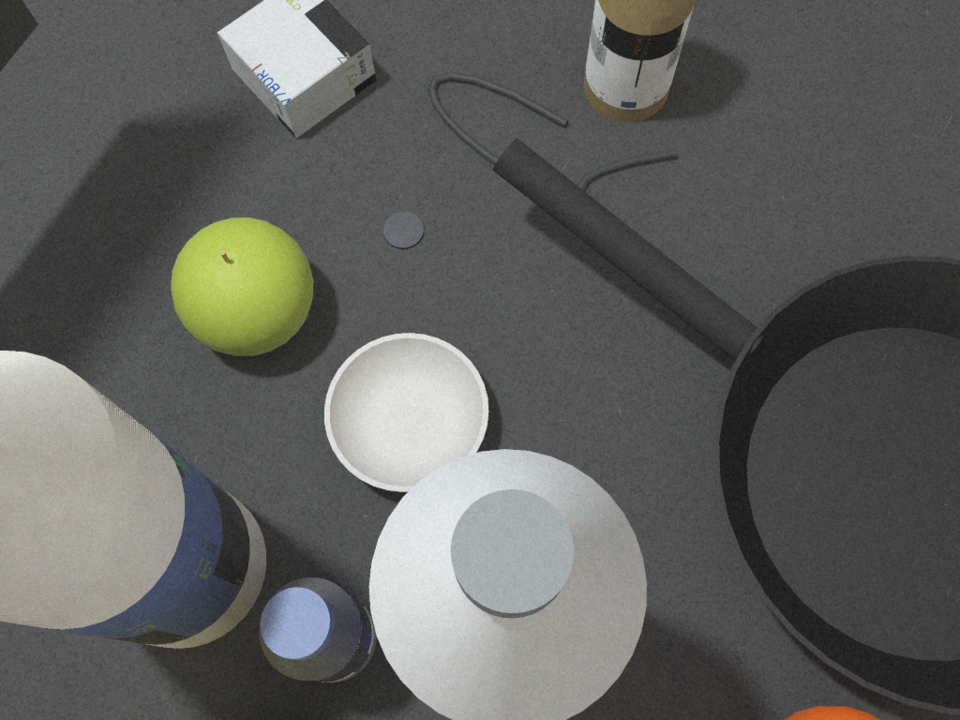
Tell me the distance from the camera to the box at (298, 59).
The box at (298, 59) sits about 61.1 cm away.
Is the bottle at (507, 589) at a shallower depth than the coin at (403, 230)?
Yes
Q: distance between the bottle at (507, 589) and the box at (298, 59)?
Roughly 45.1 cm.
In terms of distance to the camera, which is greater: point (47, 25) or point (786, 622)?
The more distant is point (47, 25).
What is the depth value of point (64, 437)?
Roughly 32.0 cm.
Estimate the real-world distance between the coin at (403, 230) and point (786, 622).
30.9 cm
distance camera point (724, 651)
About 53.7 cm.
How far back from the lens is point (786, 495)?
55.9 cm from the camera.
